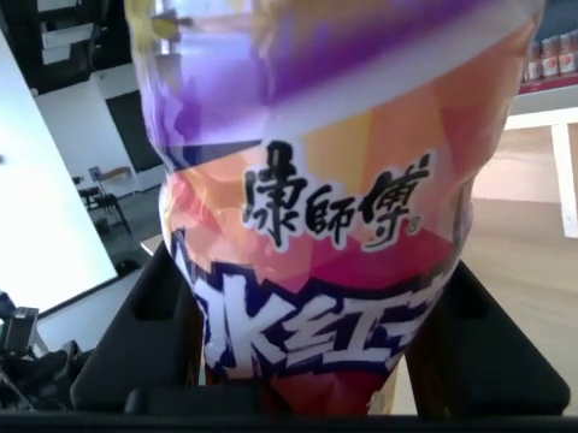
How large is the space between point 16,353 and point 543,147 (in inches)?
27.59

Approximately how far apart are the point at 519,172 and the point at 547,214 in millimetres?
79

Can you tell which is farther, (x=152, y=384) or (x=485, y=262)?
(x=485, y=262)

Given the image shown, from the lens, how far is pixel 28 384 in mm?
431

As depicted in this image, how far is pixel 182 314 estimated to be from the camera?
0.080 meters

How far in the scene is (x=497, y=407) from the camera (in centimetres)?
6.7

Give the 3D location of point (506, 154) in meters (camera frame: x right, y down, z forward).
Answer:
(0.314, -0.089, 0.581)

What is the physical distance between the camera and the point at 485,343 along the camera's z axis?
7.7cm

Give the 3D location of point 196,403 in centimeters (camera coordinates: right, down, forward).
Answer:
(-1.4, 2.9, 6.1)

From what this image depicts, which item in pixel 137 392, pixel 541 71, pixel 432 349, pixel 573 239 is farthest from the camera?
pixel 541 71

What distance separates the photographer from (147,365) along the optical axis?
0.070m

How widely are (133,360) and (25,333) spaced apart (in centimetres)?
48.4

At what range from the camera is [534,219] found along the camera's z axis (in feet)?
1.723

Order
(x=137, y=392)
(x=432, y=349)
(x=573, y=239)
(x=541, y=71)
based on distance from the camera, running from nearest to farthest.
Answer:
(x=137, y=392) → (x=432, y=349) → (x=573, y=239) → (x=541, y=71)

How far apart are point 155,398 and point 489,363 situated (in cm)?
5.9

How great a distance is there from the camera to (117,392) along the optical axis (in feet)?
0.213

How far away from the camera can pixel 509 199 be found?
0.609m

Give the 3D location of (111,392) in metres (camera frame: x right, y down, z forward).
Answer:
(-0.030, 0.030, 0.065)

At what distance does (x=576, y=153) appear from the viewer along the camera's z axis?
45.0 centimetres

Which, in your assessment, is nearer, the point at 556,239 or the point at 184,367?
the point at 184,367

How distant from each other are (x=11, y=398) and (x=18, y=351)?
50 mm

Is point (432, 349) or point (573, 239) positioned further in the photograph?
point (573, 239)
